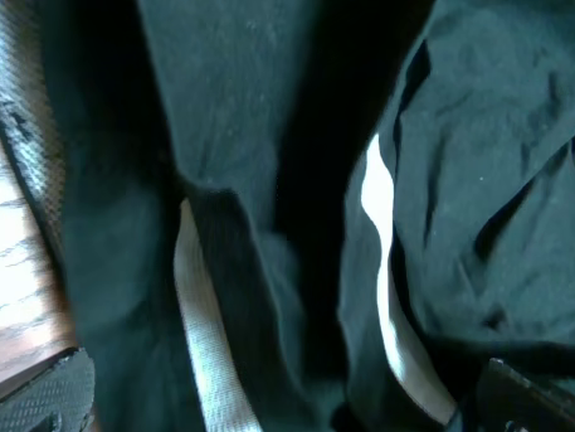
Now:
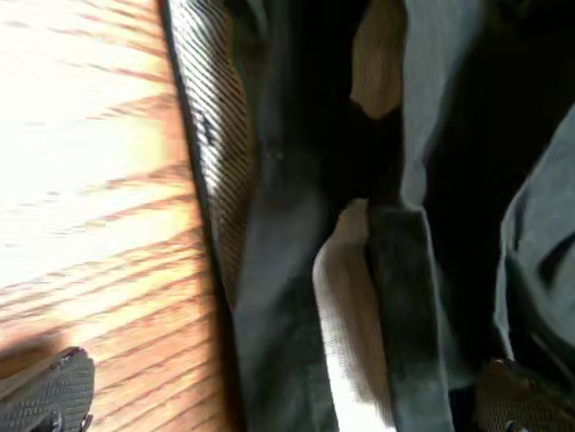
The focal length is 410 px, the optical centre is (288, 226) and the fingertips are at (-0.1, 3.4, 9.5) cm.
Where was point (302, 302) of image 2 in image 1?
[162, 312]
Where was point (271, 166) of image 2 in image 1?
[79, 158]
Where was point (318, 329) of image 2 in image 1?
[184, 343]
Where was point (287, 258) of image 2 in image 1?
[126, 263]
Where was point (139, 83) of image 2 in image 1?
out of view
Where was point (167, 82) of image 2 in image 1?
out of view
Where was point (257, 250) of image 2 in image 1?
[78, 259]
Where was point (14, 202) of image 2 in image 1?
out of view
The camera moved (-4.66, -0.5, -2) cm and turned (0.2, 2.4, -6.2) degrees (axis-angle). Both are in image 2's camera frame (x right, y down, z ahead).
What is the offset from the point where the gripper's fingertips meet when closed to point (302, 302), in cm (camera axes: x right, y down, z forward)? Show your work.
Same point in image 1: (162, 312)
Lens distortion: small
Corrected for the turn = (162, 312) rotated by (-0.2, -2.4, 6.2) degrees = (134, 299)
Shift in x = 134 - 302 = -168 px
Pixels from centre = 134 - 288 = -154 px
Depth = (focal length * move right - pixels from centre * move ahead) / shift = (410 * (-4.66) - (-154) * (-2)) / (-168) = (-1910.6 - 308) / (-168) = -2218.6 / (-168) = 13.2 cm
Right of the camera = (x - centre x) * depth / focal length = (302 - 288) * 13.2 / 410 = 0.5 cm
Down from the camera = (y - centre y) * depth / focal length = (302 - 226) * 13.2 / 410 = 2.4 cm
From the fingertips = (right, down, depth) - fingertips = (0.5, 2.4, 13.2) - (-0.1, 3.4, 9.5) = (0.6, -1.0, 3.7) cm
Would the fingertips close on that exact spot? no
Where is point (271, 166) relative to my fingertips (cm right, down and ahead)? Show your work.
Same point in image 1: (79, 158)
Lens distortion: small
Corrected for the turn = (79, 158) rotated by (-0.2, -2.4, 6.2) degrees = (66, 134)
Shift in x = 66 - 271 = -205 px
Pixels from centre = 66 - 288 = -222 px
Depth = (focal length * move right - pixels from centre * move ahead) / shift = (410 * (-4.66) - (-222) * (-2)) / (-205) = (-1910.6 - 444) / (-205) = -2354.6 / (-205) = 11.5 cm
Right of the camera = (x - centre x) * depth / focal length = (271 - 288) * 11.5 / 410 = -0.5 cm
Down from the camera = (y - centre y) * depth / focal length = (166 - 226) * 11.5 / 410 = -1.7 cm
From the fingertips = (right, down, depth) - fingertips = (-0.5, -1.7, 11.5) - (-0.1, 3.4, 9.5) = (-0.4, -5.1, 2.0) cm
Would the fingertips close on that exact spot? no
